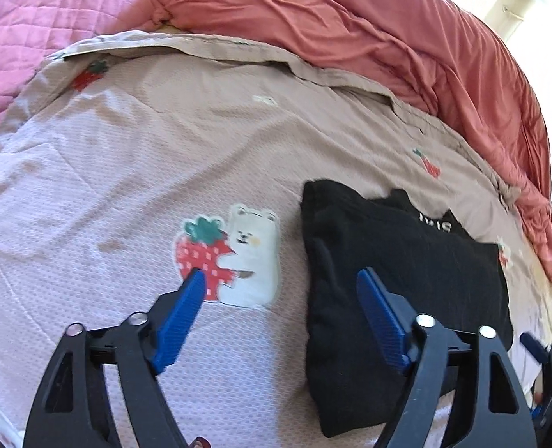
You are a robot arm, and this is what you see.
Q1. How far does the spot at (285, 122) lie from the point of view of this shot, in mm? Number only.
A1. 268

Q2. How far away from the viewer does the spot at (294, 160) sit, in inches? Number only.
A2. 10.3

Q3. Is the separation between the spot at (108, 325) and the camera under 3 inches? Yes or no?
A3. No

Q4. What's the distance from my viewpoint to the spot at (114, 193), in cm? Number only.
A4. 17.1

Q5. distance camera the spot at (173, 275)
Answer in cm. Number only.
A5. 16.7

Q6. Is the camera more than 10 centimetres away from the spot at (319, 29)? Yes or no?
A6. Yes

